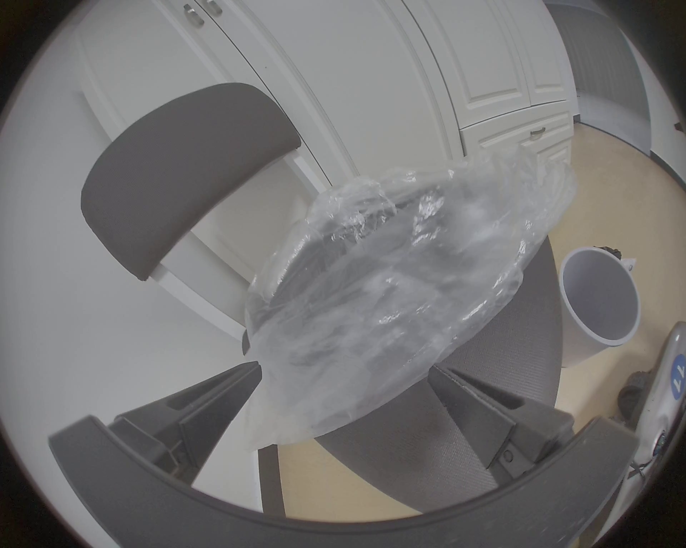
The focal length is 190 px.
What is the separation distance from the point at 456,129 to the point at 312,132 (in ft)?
1.294

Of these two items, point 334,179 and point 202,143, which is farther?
point 334,179

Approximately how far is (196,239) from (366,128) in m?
0.584

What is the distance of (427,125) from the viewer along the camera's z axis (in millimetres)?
370

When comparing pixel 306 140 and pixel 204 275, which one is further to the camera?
pixel 204 275

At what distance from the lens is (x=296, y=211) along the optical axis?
0.471 metres

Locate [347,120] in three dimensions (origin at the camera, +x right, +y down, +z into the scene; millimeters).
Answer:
(9, -355, 347)

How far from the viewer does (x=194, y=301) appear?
0.237m

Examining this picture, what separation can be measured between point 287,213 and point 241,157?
22.2 centimetres

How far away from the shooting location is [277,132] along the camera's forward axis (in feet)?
0.942

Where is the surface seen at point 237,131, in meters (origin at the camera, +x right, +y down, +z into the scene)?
(-0.178, -0.242, 0.236)

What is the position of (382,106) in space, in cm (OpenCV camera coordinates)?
(9.2, -39.5, 33.3)

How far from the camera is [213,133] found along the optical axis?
0.686 ft

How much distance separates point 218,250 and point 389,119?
23.26 inches

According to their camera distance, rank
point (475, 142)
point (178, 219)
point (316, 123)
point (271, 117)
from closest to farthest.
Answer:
1. point (178, 219)
2. point (271, 117)
3. point (316, 123)
4. point (475, 142)

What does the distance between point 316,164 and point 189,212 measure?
1.004ft

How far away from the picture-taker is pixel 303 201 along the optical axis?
1.499ft

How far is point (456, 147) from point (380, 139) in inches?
9.44

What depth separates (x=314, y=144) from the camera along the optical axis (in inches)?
14.63

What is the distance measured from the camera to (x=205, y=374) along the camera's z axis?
18.29 inches

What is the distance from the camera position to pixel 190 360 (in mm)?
445

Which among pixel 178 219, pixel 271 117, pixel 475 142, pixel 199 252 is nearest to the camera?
pixel 178 219

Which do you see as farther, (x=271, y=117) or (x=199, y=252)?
(x=199, y=252)
